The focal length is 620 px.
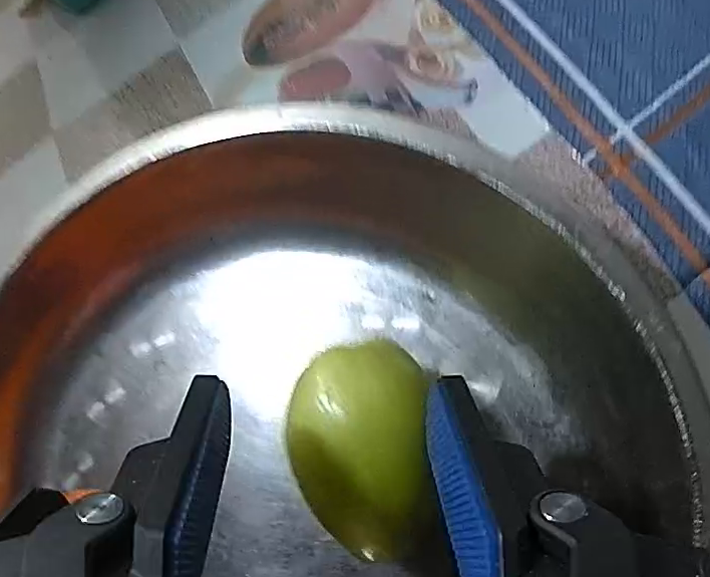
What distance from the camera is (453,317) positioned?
167 mm

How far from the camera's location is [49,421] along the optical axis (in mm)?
193

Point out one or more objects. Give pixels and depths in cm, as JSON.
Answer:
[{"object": "green fruit", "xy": [361, 470], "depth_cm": 13.0}]

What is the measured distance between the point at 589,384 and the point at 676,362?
2.8 cm

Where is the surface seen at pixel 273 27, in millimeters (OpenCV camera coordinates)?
(-30, -97, 214)

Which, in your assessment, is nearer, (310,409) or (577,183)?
(310,409)

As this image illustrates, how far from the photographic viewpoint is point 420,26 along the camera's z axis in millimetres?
195

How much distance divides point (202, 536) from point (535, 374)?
98 millimetres

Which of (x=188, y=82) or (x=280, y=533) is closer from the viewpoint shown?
(x=280, y=533)

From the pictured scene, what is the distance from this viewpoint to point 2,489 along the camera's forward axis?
0.596 feet

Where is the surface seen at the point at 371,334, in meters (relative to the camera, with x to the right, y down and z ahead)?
(0.005, 0.013, 0.174)

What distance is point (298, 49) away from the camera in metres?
0.207

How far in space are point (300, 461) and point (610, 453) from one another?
75 millimetres

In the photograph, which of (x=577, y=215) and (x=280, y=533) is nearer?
(x=577, y=215)

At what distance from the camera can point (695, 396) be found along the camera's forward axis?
0.379 feet

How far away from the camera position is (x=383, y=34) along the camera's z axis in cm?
19.9

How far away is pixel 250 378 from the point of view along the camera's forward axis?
0.593ft

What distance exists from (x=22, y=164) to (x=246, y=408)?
0.499ft
